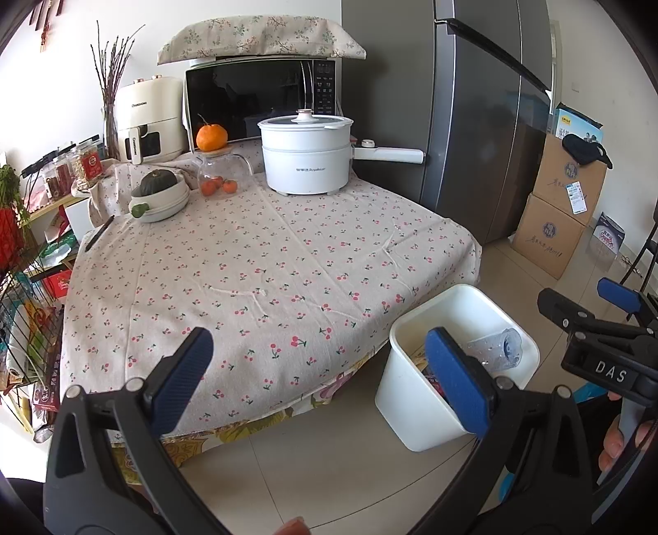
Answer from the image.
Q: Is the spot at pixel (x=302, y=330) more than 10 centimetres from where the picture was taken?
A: yes
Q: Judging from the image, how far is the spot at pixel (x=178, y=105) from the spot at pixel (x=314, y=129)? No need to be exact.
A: 50 centimetres
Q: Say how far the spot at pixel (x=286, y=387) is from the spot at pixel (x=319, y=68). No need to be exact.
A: 78 centimetres
